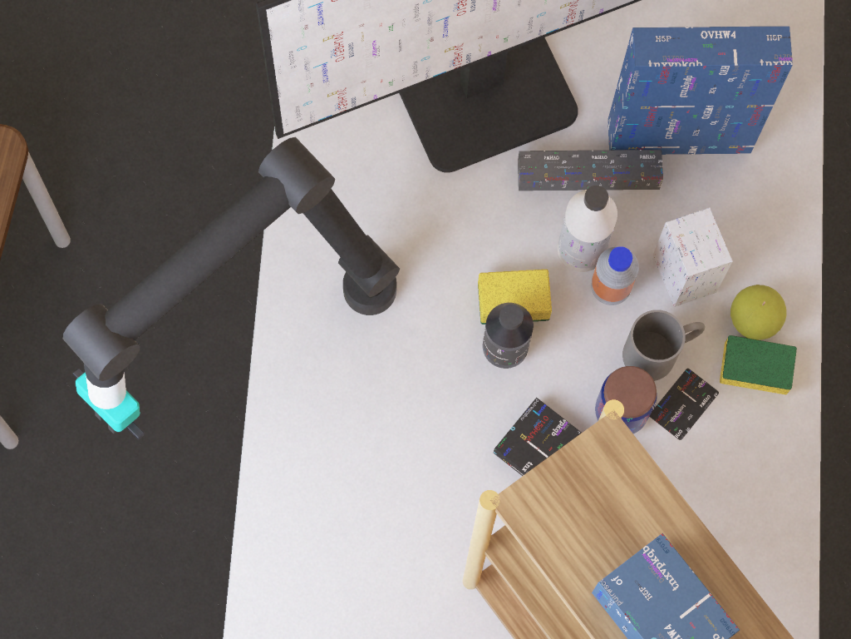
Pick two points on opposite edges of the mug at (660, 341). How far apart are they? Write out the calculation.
Real span ~ 8.1 cm
Opposite edges: (646, 370), (674, 316)
Span in the image = sqrt((674 - 646)**2 + (370 - 316)**2) = 61 px
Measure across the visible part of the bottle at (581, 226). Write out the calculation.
Real span ~ 6.3 cm
Opposite edges: (563, 221), (610, 235)
Span in the image = sqrt((610 - 563)**2 + (235 - 221)**2) = 49 px
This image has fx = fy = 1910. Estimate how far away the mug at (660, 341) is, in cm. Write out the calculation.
Distance = focal length * real span / span in the image = 1910 * 8.1 / 61 = 253.6 cm
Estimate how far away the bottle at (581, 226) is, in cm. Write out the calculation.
Distance = focal length * real span / span in the image = 1910 * 6.3 / 49 = 245.6 cm
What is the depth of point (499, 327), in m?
2.43
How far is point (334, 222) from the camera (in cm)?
214.1
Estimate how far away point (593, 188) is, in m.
2.40
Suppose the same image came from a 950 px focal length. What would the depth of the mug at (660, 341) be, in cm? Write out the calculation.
Distance = focal length * real span / span in the image = 950 * 8.1 / 61 = 126.1 cm
